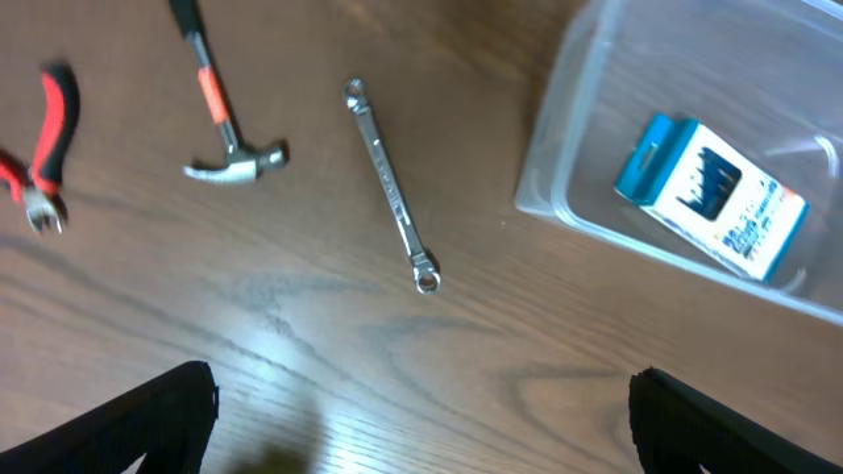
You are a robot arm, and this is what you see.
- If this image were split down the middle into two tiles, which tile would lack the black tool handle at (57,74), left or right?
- right
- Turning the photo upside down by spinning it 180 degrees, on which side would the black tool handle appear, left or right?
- right
